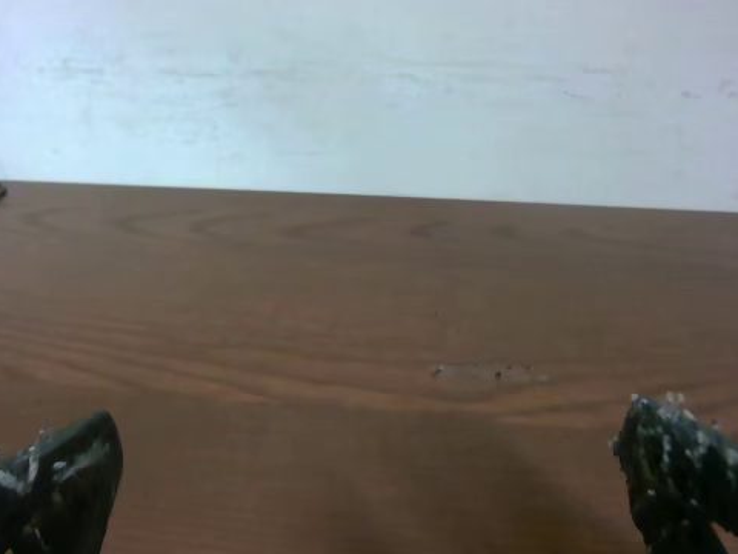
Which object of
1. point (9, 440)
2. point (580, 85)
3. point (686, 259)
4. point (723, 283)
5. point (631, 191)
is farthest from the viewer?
point (631, 191)

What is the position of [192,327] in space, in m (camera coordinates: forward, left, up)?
(0.394, 0.140, -0.040)

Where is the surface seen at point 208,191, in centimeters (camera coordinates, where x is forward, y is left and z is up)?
(62.5, 20.3, 10.8)

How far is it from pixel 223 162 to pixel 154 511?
44.6 centimetres

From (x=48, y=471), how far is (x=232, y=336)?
1.039 feet

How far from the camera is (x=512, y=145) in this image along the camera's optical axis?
57.0cm

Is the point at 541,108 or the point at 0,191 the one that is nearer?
the point at 541,108

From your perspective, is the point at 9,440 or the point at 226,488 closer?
the point at 226,488

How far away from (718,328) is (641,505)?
395 millimetres

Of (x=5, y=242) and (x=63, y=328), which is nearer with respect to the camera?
(x=63, y=328)

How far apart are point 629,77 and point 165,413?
54.2cm

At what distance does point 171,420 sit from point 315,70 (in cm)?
40.3

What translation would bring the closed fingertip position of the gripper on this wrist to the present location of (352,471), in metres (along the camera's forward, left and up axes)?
(0.190, 0.007, -0.077)

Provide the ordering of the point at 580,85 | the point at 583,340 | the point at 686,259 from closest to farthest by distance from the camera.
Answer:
the point at 583,340 → the point at 686,259 → the point at 580,85

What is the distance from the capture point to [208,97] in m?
0.574

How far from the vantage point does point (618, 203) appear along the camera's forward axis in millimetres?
593

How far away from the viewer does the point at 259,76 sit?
557mm

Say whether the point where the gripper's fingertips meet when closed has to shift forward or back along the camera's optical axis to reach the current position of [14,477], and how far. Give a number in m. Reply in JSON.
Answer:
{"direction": "back", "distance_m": 0.025}

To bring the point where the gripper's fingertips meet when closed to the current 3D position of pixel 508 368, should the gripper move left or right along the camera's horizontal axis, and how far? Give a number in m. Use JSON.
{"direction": "right", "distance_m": 0.102}

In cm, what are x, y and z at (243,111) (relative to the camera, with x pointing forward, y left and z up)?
(57.8, 14.7, 19.3)

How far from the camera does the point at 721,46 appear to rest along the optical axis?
1.654ft

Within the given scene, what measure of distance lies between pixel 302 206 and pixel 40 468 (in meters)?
0.526

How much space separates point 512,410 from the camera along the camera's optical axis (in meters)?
0.325

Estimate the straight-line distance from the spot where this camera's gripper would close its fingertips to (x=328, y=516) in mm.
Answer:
191

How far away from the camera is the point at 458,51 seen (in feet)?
1.726

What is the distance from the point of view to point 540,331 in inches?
15.59

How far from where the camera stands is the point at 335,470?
28.5 cm
